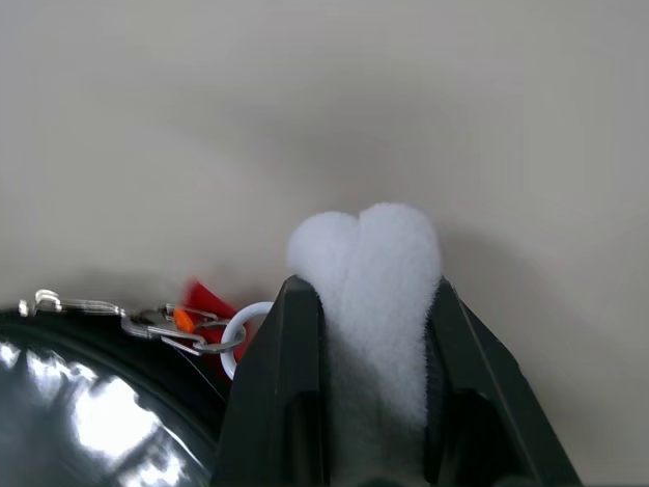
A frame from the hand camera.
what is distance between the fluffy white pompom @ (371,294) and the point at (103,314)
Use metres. 0.090
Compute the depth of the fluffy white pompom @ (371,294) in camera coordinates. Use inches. 2.7
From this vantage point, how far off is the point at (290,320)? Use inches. 2.7
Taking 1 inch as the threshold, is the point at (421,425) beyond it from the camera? yes
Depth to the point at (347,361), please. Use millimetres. 67
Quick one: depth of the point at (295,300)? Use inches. 2.8
